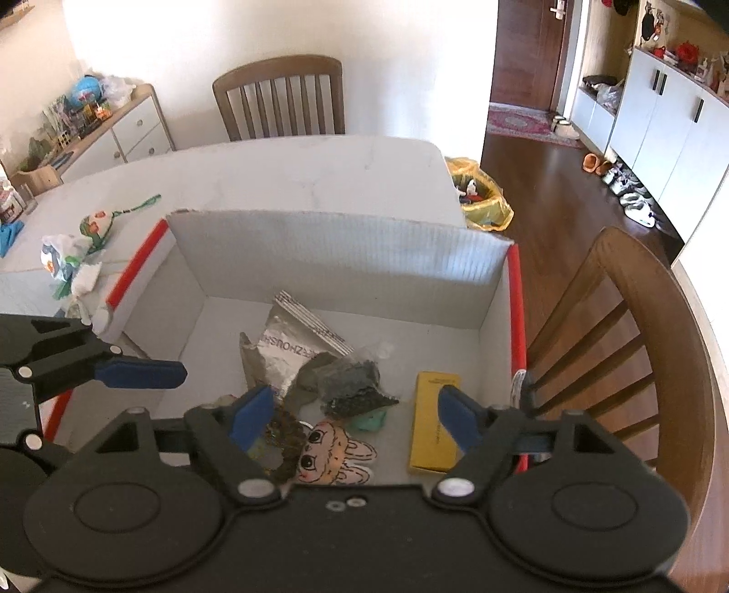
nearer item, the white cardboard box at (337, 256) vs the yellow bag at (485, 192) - the white cardboard box
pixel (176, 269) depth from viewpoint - 27.4 cm
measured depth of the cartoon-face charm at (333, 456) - 20.7 cm
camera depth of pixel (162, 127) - 107.8 cm
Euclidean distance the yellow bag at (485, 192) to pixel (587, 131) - 174.4 cm
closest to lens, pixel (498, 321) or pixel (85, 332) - pixel (85, 332)
